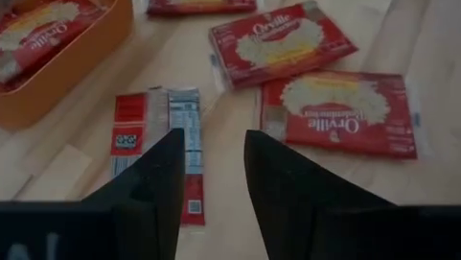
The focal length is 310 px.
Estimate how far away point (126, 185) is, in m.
0.065
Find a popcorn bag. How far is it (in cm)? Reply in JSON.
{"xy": [335, 110], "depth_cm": 35.4}
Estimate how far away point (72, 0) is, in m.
0.428
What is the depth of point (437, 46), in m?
0.402
